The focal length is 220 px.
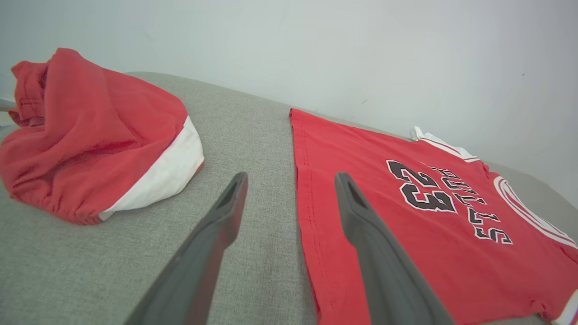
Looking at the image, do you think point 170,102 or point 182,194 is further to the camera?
point 170,102

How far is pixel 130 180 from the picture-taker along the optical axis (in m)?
0.163

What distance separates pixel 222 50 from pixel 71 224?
474 mm

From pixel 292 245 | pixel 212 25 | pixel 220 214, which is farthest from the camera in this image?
pixel 212 25

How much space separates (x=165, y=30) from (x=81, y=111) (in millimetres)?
431

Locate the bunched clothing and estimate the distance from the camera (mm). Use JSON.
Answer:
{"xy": [90, 135], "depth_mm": 164}

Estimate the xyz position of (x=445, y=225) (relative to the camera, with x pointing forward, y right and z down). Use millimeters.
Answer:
(245, 181, 80)

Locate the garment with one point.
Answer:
(384, 217)

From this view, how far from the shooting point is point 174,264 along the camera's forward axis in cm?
6.2

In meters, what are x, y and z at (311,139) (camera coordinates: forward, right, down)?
(0.311, 0.035, -0.023)

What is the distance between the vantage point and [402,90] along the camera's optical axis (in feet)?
1.870

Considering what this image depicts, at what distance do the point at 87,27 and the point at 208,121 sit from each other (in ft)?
1.598

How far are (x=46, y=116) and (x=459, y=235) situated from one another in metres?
0.399

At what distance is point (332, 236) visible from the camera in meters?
0.197

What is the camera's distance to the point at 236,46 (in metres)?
0.516

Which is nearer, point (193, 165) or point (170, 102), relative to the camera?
point (193, 165)

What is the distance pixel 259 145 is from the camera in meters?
0.276

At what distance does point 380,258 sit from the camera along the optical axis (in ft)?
0.211

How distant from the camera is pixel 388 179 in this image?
0.283 m
